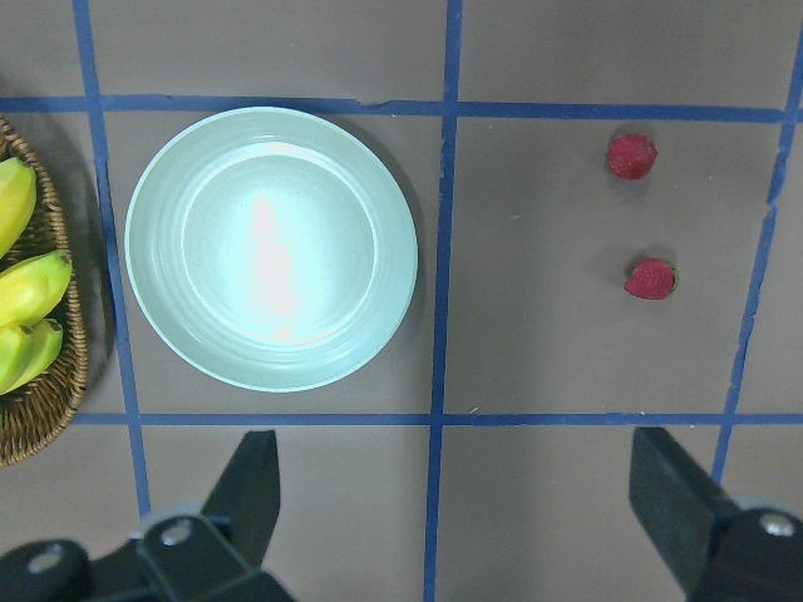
If both were moved onto an empty tray, which would take up less of its surface, the plate @ (271, 251) or the strawberry @ (654, 279)?
Answer: the strawberry
If the robot was trying to centre the plate @ (271, 251), did its aim overshoot to the right?
Answer: yes
If a slot were cut just big enough for the plate @ (271, 251) to pass through lying flat, could the strawberry @ (654, 279) also pass through it?
Answer: yes
